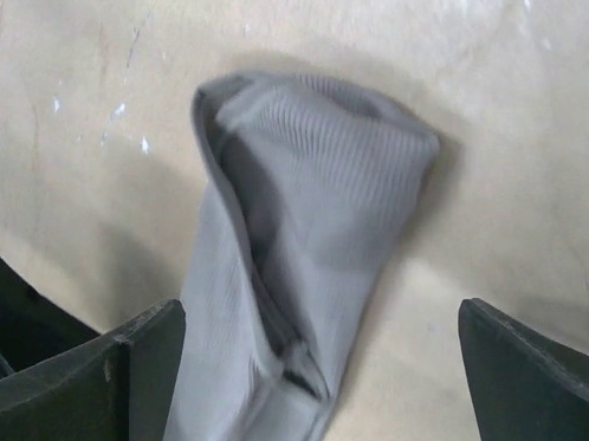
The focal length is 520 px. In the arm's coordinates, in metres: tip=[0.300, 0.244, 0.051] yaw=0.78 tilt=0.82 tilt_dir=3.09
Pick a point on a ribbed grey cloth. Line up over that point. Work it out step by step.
Ribbed grey cloth: at (318, 154)
Going straight down, the gripper lands at: (385, 273)
Error right in the picture ≈ -0.014 m
Error up in the picture ≈ 0.042 m
Picture right, in the arm's axes = (cos(yaw), sin(yaw)) = (cos(0.78), sin(0.78)) = (0.711, 0.703)
Picture up, in the arm's axes = (-sin(yaw), cos(yaw)) = (-0.703, 0.711)
Move = error right * picture right + error up * picture up = -0.014 * (0.711, 0.703) + 0.042 * (-0.703, 0.711) = (-0.039, 0.020) m
Target = tip + move = (0.300, 0.244) + (-0.039, 0.020) = (0.261, 0.264) m
Length of the move = sqrt((-0.039)^2 + 0.020^2) = 0.044 m
Lined up before moving (within 0.02 m)? 0.044 >= 0.02, so no
